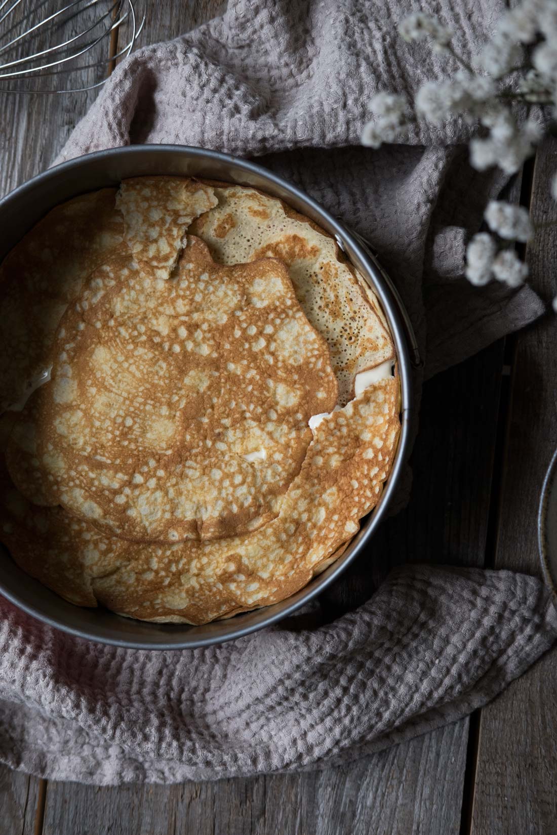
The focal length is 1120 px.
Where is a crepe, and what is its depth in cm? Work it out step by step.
Pixel: (178, 400)
Endpoints: (41, 503), (299, 309)
Span in the image = √((299 - 41)² + (503 - 309)²) = 323 px
Physical span ≈ 16.5 cm
Distance = focal length × physical span / span in the image = 1120 × 16.5 / 323 = 57.2 cm
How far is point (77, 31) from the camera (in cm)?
62.6
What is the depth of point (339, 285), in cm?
56.5
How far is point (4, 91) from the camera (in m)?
0.63
